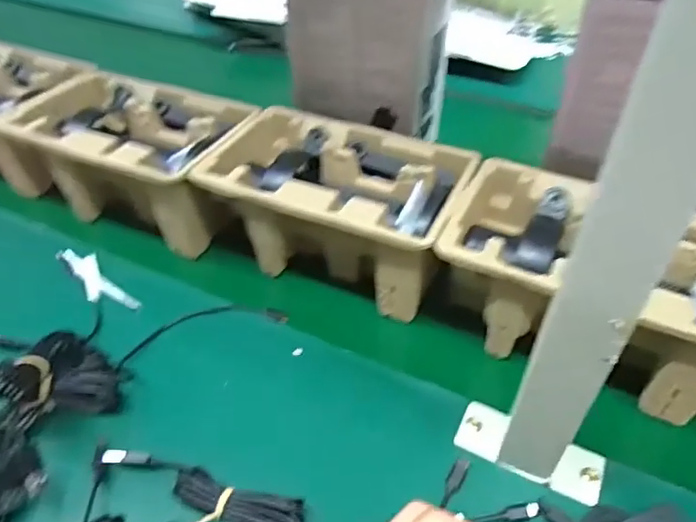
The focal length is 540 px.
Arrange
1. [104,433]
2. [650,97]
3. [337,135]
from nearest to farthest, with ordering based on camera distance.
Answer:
[650,97], [104,433], [337,135]

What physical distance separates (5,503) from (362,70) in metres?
0.473

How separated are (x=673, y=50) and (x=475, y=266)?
0.741 ft

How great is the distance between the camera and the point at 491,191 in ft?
1.630

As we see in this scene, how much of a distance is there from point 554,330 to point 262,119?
0.365 metres

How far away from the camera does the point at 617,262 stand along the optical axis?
24.1cm

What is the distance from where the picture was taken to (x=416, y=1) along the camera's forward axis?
1.735ft

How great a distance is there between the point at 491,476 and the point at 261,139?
367mm

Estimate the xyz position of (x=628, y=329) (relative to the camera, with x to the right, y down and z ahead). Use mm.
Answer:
(138, 34, 265)

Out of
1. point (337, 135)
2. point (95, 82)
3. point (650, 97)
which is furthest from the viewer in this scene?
point (95, 82)

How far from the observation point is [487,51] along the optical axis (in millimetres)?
932

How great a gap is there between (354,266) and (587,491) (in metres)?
0.260

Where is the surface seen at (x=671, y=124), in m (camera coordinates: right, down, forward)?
(0.119, -0.050, 0.197)

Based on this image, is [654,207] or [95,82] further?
[95,82]

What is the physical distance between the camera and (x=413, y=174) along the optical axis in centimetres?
49.3

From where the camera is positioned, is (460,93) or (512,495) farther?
(460,93)

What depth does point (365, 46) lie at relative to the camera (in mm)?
545

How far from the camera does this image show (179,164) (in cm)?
50.7

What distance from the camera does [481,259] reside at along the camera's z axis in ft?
1.304

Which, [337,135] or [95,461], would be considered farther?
[337,135]

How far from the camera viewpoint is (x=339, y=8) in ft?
1.735

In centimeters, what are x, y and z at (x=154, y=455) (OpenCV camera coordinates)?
(-13.5, 13.5, 37.8)

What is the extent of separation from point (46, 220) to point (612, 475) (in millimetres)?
581
